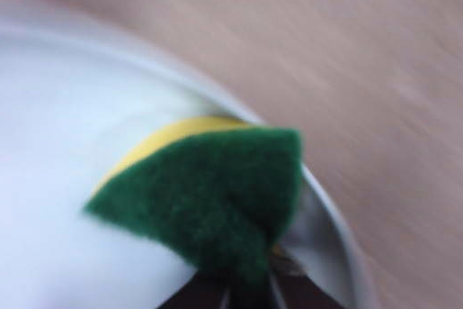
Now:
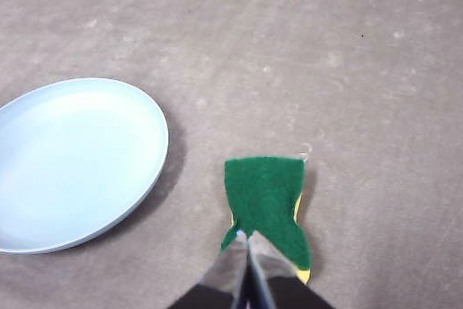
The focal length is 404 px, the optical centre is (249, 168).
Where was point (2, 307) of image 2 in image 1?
out of view
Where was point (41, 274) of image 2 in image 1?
out of view
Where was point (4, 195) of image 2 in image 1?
out of view
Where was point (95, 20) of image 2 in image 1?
out of view
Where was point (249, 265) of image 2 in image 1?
on the gripper
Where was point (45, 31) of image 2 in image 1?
out of view
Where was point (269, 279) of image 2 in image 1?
on the gripper
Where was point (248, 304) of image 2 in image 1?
on the gripper
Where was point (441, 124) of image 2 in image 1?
out of view
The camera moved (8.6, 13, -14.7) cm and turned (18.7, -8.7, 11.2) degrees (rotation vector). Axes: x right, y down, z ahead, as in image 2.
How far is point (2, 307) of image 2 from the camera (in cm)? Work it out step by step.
Match in image 1: out of view, so can't triangulate
Depth ≈ 31.4 cm
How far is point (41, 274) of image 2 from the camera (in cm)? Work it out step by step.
Match in image 1: out of view, so can't triangulate
Depth ≈ 32.8 cm
